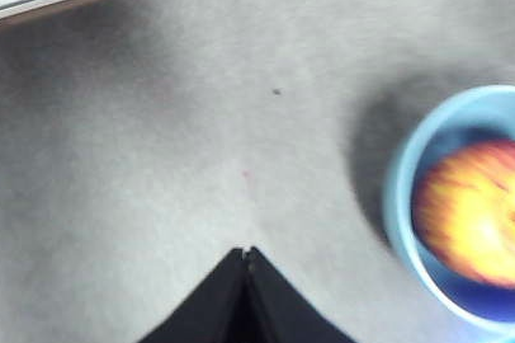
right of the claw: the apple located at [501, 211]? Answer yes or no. yes
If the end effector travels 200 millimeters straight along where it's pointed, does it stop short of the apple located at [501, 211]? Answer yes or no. no
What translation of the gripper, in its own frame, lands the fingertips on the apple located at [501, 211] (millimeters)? 119 to the right, 49 down, 125 forward
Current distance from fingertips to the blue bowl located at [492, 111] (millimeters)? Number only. 223
